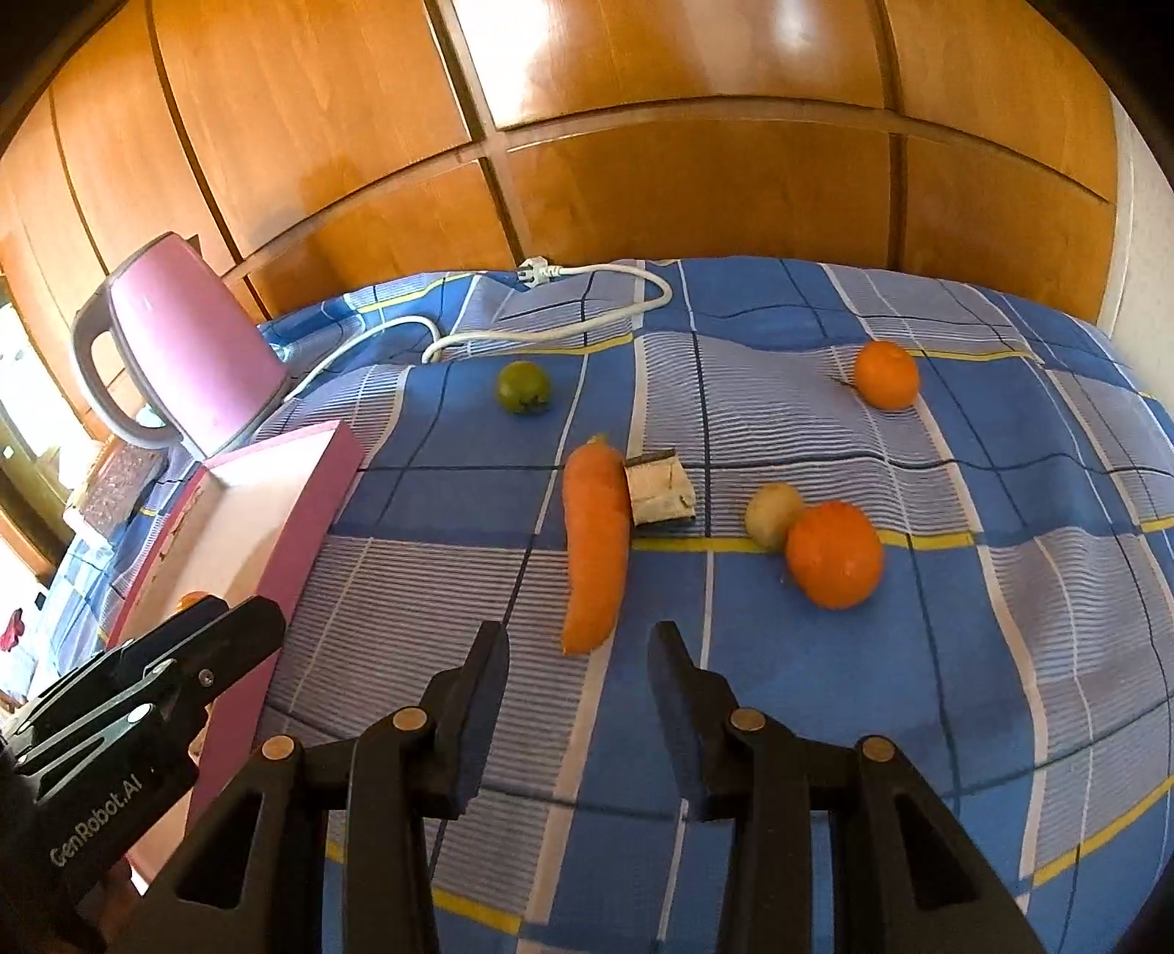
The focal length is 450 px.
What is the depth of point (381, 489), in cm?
25.2
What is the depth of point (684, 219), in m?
0.351
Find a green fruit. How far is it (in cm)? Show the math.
Pixel: (523, 385)
Edge pixels: (496, 387), (551, 387)
Apparent size = 551 - 496 = 55 px
Actual size ~ 3.3 cm
Distance from the camera = focal length * actual size / apparent size = 450 * 3.3 / 55 = 27.0 cm
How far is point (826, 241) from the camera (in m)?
0.331
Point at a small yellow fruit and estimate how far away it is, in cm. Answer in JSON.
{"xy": [776, 505], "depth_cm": 16.5}
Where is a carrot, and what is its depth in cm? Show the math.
Pixel: (596, 505)
Edge pixels: (567, 545), (628, 545)
Apparent size = 628 - 567 = 61 px
Actual size ~ 2.4 cm
Distance from the camera = focal length * actual size / apparent size = 450 * 2.4 / 61 = 17.7 cm
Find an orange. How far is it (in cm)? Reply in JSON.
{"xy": [833, 551], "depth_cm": 13.5}
